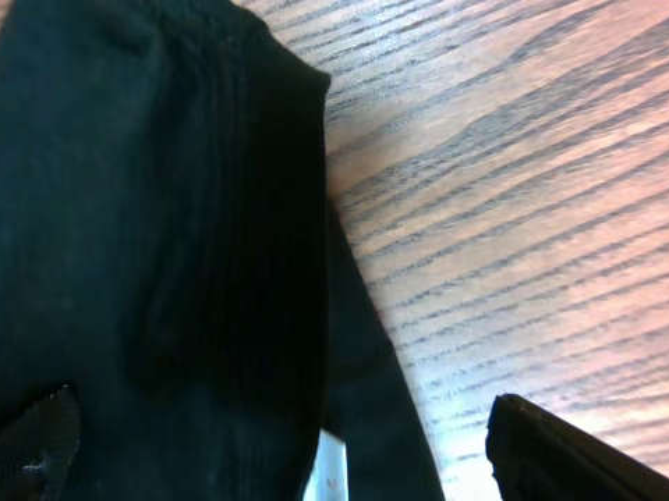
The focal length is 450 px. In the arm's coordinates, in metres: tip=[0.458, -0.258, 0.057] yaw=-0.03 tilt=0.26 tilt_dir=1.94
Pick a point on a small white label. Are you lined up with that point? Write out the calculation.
Small white label: pixel (326, 480)
Going straight down, the gripper lands at: (300, 317)
Error right in the picture ≈ 0.011 m
Error up in the picture ≈ -0.061 m
Picture right, in the arm's axes = (cos(yaw), sin(yaw)) = (cos(-0.03), sin(-0.03)) = (1.000, -0.030)
Picture up, in the arm's axes = (-sin(yaw), cos(yaw)) = (0.030, 1.000)
Move = error right × picture right + error up × picture up = 0.011 × (1.000, -0.030) + (-0.061) × (0.030, 1.000) = (0.009, -0.061) m
New position = tip + move = (0.458, -0.258) + (0.009, -0.061) = (0.467, -0.319) m
Distance to move = √(0.009² + (-0.061)²) = 0.062 m
Lined up (within 0.02 m)? 0.062 ≥ 0.02, so no
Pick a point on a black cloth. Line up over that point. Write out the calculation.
Black cloth: pixel (94, 245)
Going straight down, the gripper lands at: (300, 317)
Error right in the picture ≈ -0.065 m
Error up in the picture ≈ 0.023 m
Picture right, in the arm's axes = (cos(yaw), sin(yaw)) = (cos(-0.03), sin(-0.03)) = (1.000, -0.030)
Picture up, in the arm's axes = (-sin(yaw), cos(yaw)) = (0.030, 1.000)
Move = error right × picture right + error up × picture up = -0.065 × (1.000, -0.030) + 0.023 × (0.030, 1.000) = (-0.064, 0.025) m
New position = tip + move = (0.458, -0.258) + (-0.064, 0.025) = (0.394, -0.233) m
Distance to move = √((-0.064)² + 0.025²) = 0.069 m
Lined up already (within 0.02 m)? 0.069 ≥ 0.02, so no
